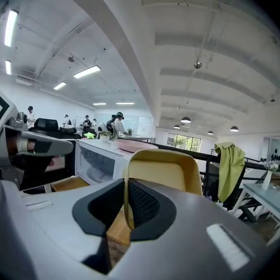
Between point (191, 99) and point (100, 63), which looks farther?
point (191, 99)

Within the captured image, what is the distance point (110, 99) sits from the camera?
521.1 centimetres

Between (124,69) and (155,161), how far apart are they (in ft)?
12.422

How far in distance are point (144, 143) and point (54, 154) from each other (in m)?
0.450

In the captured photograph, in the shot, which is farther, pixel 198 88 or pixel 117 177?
pixel 198 88

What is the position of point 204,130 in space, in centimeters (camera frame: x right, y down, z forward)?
(474.7, -66.5, 536.0)

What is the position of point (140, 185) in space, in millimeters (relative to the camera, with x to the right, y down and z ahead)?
(1, 52, 87)

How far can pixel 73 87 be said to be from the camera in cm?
332.4

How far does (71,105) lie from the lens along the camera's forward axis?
13.401ft

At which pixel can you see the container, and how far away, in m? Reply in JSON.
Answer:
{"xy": [165, 169], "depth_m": 0.162}

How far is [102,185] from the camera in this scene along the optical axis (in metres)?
0.077

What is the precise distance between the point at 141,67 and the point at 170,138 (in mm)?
5552

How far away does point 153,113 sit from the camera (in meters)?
3.681

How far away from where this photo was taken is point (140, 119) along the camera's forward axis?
552.8 cm

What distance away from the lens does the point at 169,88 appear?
349.6 cm

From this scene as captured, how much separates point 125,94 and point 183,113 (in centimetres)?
415.4

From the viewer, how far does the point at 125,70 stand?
2.645m

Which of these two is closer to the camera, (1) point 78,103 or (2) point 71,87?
(2) point 71,87
